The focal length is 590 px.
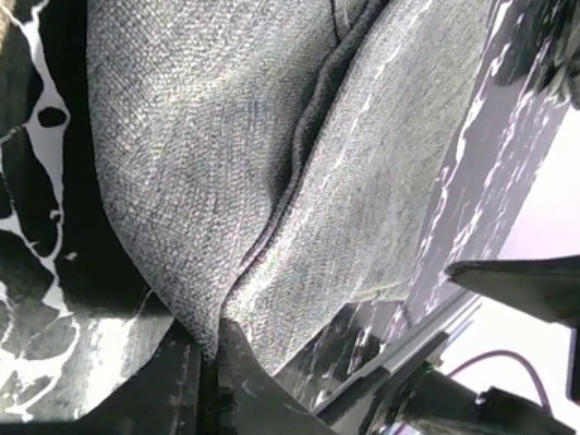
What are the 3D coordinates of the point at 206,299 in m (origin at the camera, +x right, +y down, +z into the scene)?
(-0.021, 0.021, 0.145)

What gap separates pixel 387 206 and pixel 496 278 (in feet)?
0.238

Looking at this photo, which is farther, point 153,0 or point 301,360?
point 301,360

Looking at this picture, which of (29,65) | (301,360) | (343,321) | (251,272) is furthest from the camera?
(343,321)

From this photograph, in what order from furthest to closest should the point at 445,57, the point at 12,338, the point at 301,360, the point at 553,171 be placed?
the point at 553,171, the point at 301,360, the point at 445,57, the point at 12,338

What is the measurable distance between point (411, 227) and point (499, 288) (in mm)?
52

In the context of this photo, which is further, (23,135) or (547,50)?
(547,50)

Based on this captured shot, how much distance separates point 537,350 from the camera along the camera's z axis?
0.854 metres

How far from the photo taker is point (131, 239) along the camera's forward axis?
0.134m

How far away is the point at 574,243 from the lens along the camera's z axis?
2.620 feet

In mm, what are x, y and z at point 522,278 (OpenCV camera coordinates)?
(107, 29, 284)

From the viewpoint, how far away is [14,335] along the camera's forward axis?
13.5 centimetres

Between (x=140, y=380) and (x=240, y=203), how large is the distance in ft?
0.256

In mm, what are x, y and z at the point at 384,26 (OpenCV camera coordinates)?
(29, -60, 193)

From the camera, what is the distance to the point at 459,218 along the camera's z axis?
49.8cm

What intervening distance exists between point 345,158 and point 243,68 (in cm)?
6.8

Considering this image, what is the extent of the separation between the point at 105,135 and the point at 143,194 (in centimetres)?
1.8

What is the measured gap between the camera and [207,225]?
0.152m

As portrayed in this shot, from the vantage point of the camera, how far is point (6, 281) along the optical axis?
0.417 feet

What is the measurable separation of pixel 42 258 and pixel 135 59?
52 millimetres

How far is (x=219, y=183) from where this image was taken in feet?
0.517

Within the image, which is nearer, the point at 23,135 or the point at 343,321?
the point at 23,135

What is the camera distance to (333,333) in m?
0.350
